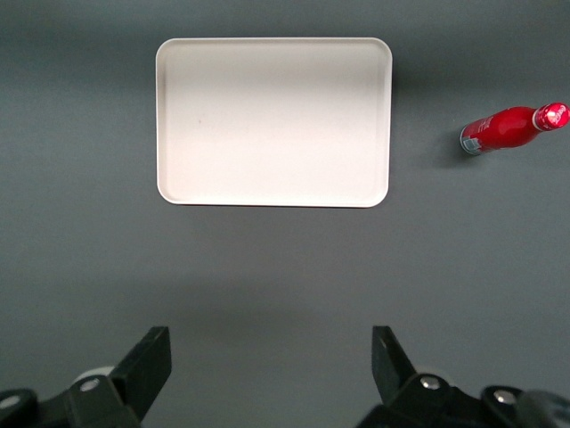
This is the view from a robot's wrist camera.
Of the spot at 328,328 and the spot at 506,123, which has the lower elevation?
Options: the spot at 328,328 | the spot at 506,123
the spot at 328,328
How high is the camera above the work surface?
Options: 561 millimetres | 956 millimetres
561 millimetres
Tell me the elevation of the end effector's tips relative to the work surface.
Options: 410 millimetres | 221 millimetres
410 millimetres
